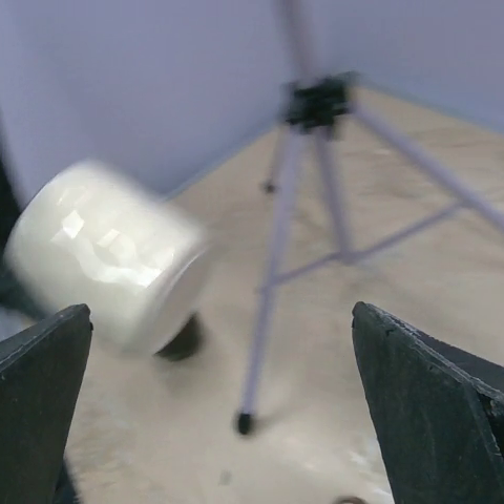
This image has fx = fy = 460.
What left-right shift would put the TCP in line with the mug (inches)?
left by 2.2 inches
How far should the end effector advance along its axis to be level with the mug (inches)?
~2.9 inches
